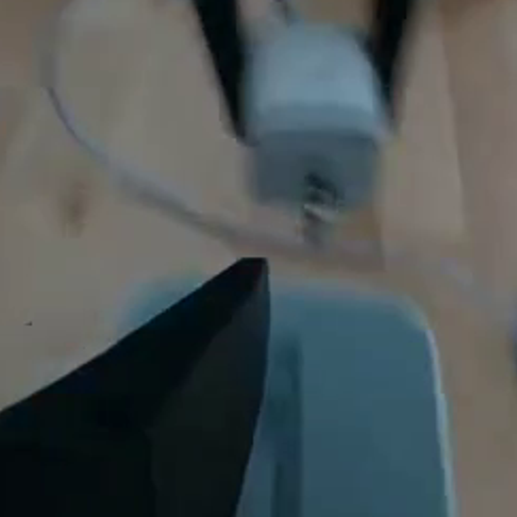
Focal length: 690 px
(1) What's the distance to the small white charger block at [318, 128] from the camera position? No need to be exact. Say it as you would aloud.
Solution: one hundred fifty-six millimetres
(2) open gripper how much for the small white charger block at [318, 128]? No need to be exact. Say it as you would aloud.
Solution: thirty-three millimetres
